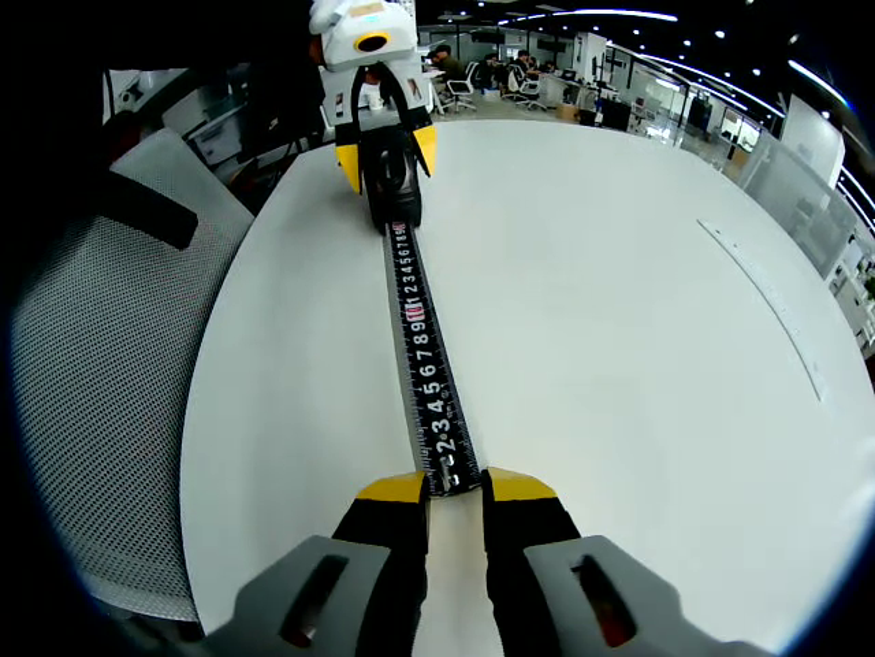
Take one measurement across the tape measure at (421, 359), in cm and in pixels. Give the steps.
Real span ≈ 2.5 cm
Edge pixels: (400, 365), (445, 353)
Apparent span = sqrt((445 - 400)^2 + (365 - 353)^2) = 47 px
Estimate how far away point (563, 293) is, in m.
0.19
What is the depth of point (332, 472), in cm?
12.8
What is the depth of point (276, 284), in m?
0.21
